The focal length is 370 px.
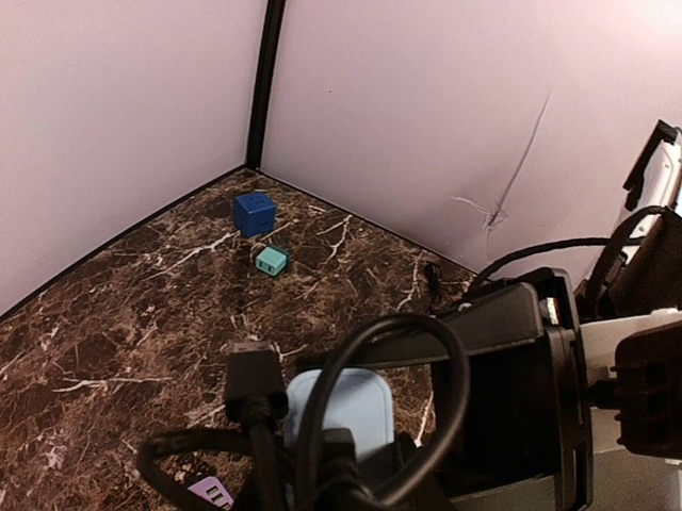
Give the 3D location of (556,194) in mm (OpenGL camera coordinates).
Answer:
(451, 126, -632)

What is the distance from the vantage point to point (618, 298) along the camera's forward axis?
142 millimetres

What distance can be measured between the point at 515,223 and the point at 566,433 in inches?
27.57

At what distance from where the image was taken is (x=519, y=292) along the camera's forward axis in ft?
0.36

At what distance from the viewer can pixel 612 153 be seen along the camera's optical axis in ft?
1.75

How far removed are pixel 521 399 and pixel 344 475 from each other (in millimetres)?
78

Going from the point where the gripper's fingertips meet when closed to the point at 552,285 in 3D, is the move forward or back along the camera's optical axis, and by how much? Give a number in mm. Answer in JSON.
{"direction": "forward", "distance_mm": 32}

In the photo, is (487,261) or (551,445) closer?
(551,445)

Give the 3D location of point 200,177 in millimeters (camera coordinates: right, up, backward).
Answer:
(-301, 183, -790)

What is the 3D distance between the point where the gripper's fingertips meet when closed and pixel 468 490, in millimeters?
46

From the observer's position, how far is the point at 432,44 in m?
0.60

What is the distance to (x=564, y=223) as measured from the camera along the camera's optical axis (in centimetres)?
65.0

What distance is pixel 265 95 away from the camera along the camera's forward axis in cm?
81.9

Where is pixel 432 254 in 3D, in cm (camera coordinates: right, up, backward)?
(21.0, 0.4, -75.0)

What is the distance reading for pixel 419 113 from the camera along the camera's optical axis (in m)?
0.69

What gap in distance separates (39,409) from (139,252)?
32.1 centimetres

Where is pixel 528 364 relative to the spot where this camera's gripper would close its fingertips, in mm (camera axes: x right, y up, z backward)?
(65, 17, -18)

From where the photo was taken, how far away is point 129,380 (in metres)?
0.41

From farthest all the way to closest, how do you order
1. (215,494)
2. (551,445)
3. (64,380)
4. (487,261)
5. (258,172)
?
1. (258,172)
2. (487,261)
3. (64,380)
4. (215,494)
5. (551,445)

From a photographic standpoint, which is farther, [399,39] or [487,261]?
[487,261]

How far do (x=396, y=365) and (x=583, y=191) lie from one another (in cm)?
70.8

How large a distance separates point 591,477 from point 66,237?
2.299ft

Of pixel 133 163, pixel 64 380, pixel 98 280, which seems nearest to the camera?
pixel 64 380

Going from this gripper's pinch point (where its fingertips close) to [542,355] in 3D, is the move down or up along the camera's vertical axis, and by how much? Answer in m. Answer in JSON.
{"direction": "up", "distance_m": 0.021}

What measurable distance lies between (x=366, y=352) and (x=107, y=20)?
0.59 metres

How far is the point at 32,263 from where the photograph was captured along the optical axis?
18.07 inches

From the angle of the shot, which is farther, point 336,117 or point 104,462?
point 336,117
